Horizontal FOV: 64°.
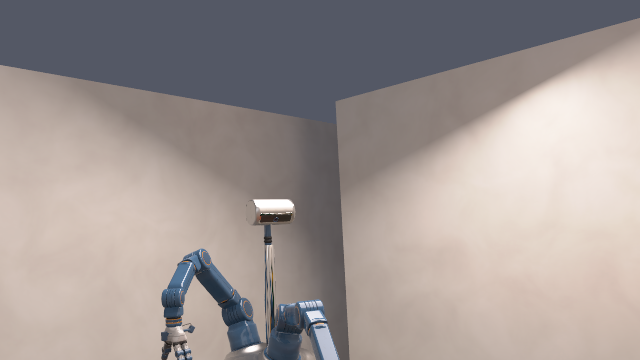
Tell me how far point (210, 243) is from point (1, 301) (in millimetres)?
1197

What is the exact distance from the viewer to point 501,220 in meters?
2.713

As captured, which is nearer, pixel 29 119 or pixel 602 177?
pixel 602 177

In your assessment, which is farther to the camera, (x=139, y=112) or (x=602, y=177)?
(x=139, y=112)

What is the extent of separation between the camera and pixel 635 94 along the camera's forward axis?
2.311 meters

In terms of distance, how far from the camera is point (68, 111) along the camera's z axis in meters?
2.710

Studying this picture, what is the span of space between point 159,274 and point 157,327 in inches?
11.88

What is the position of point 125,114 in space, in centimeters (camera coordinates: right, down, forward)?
(-112.2, -37.8, 294.3)

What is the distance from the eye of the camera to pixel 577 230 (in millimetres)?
2456

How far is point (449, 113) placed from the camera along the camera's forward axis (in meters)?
2.944

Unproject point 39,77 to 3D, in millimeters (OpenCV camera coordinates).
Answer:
(-1440, -526, 2621)

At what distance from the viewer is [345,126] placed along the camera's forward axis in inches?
136.84

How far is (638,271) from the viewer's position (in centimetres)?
227.9

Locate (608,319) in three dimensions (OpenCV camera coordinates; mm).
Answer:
(1330, 643, 2353)

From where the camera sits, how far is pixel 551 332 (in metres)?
2.521

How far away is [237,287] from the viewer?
339.9 centimetres

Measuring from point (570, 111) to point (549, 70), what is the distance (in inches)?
9.42

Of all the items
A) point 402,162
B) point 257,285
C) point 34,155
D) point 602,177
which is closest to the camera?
point 602,177

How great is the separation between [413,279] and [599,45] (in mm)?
1591

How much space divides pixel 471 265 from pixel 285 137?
5.623 ft

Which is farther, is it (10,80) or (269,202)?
(10,80)

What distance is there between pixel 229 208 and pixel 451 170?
146.7cm

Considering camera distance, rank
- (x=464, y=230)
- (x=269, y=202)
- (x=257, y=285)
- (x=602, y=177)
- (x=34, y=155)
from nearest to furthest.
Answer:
(x=269, y=202) → (x=602, y=177) → (x=34, y=155) → (x=464, y=230) → (x=257, y=285)
